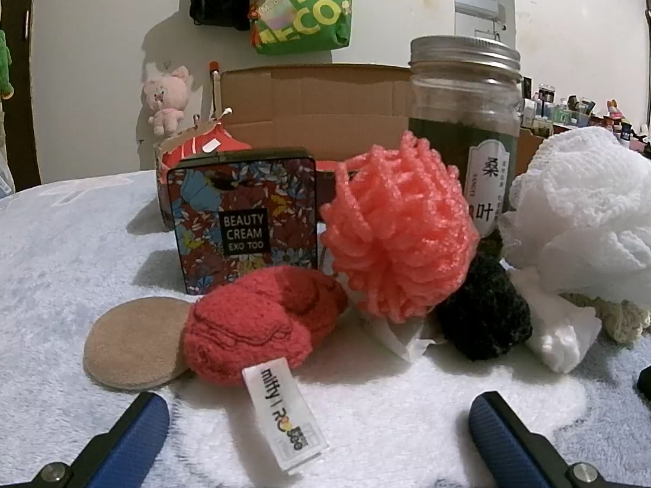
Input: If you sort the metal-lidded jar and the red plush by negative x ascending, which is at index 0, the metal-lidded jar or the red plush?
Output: the metal-lidded jar
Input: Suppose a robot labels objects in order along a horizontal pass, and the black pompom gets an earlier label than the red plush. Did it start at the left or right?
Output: right
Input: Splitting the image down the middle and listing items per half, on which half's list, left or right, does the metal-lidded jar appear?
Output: right
